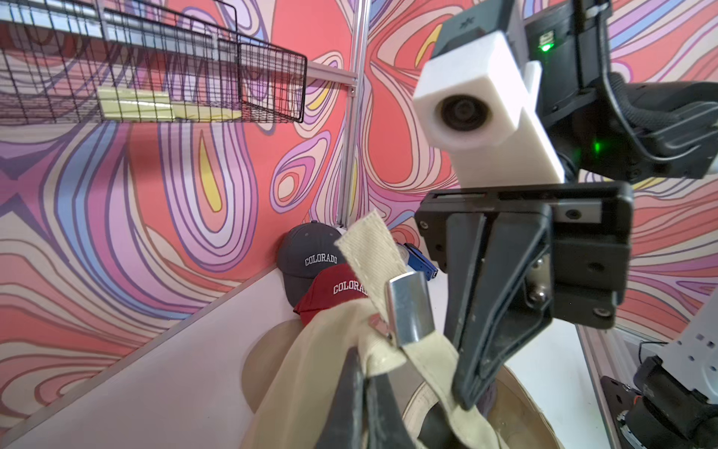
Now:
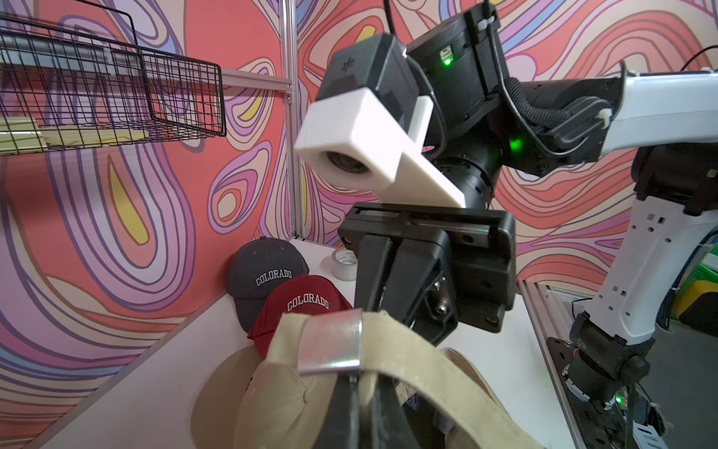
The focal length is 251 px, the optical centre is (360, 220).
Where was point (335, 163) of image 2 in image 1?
moved
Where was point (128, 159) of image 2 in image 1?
[215, 135]
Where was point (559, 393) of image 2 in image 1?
[611, 437]
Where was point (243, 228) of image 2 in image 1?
[296, 210]
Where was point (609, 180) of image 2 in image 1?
[705, 215]
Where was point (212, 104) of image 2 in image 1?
[288, 91]
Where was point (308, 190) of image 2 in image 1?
[358, 182]
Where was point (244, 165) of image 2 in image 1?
[305, 151]
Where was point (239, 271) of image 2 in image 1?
[291, 249]
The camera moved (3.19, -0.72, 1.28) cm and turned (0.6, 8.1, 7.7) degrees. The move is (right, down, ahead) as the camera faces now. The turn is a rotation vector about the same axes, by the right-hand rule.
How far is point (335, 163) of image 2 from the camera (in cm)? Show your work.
Match in image 1: it moved, so can't triangulate
Depth by eye ~ 10.9 cm
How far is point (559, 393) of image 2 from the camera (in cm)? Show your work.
Match in image 1: (611, 437)
Lens distortion: small, but non-square pixels can throw off triangulation
Depth by eye ~ 43.9 cm
